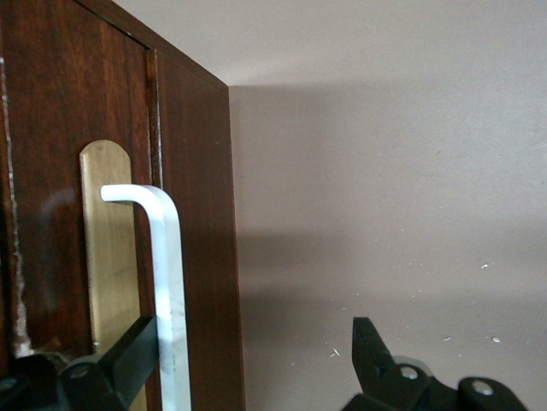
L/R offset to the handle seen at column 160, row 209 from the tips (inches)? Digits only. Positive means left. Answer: 1.5
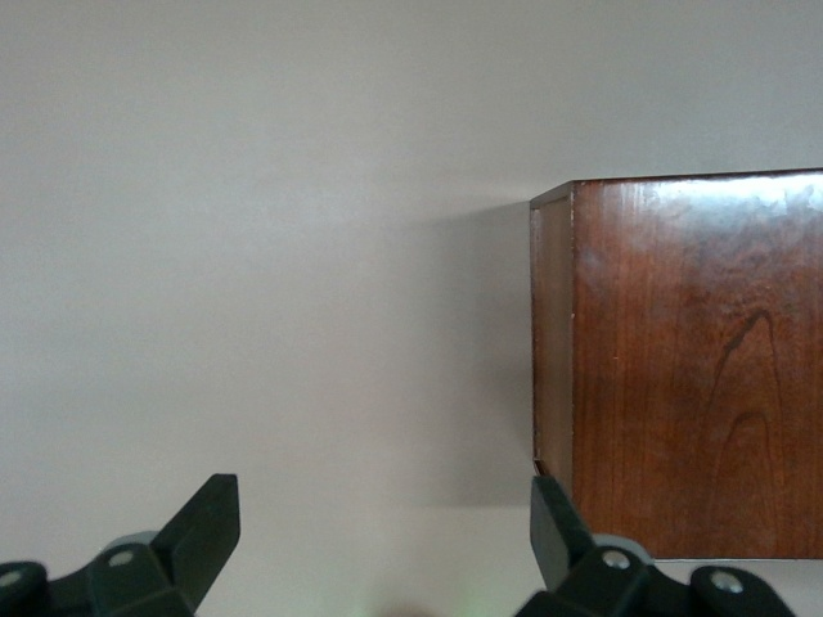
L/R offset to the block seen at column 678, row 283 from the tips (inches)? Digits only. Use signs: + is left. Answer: -9.1
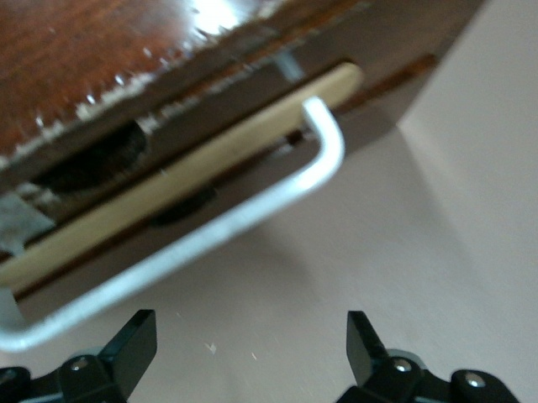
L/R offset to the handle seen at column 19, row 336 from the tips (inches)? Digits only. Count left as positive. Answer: 3.5
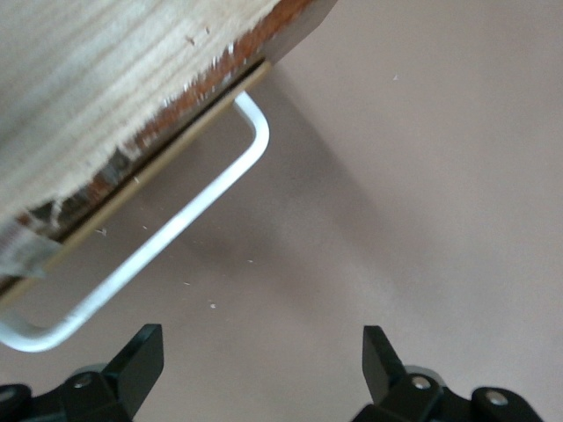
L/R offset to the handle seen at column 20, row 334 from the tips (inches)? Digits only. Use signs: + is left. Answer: 4.6
